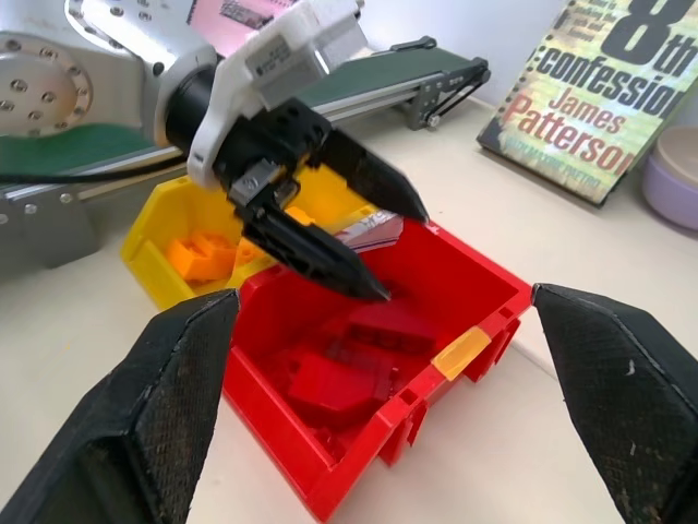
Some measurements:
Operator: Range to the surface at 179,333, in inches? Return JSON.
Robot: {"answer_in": 2.9}
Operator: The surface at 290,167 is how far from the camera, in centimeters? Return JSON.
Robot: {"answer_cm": 20.9}
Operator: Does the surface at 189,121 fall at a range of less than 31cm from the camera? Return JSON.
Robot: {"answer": true}
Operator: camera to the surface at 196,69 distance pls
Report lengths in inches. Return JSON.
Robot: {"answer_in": 8.4}
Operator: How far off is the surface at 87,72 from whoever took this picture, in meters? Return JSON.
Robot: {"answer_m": 0.194}
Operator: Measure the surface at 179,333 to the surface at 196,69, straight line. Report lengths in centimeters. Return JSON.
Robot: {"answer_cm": 18.2}
